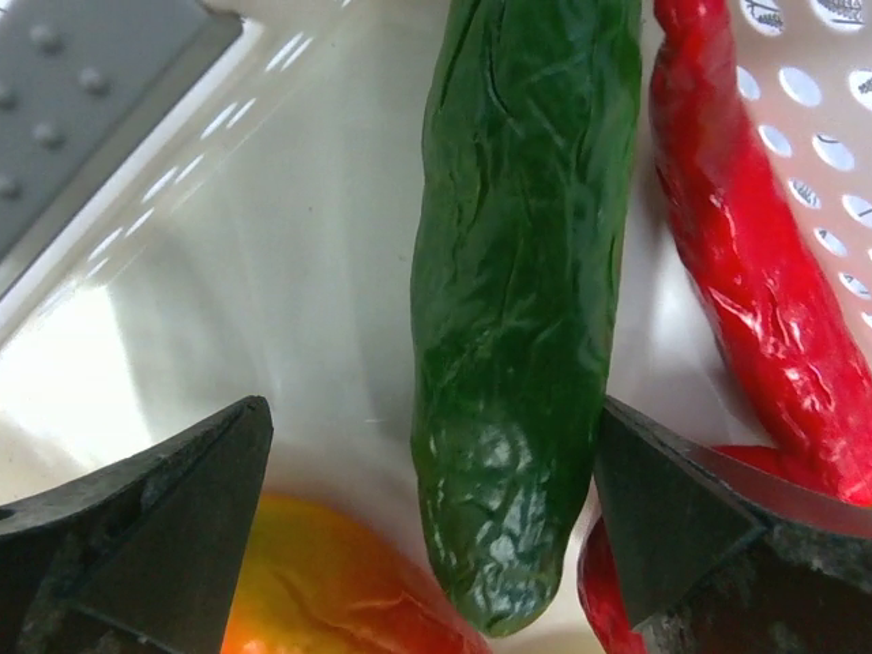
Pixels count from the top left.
What is the lateral distance, with direction, from the gripper tips to the red chili at column 795, row 360? I need it in centimetres. Answer in a sentence. The side-to-side move that centers the gripper on the red chili at column 795, row 360 is 8.9cm to the right.
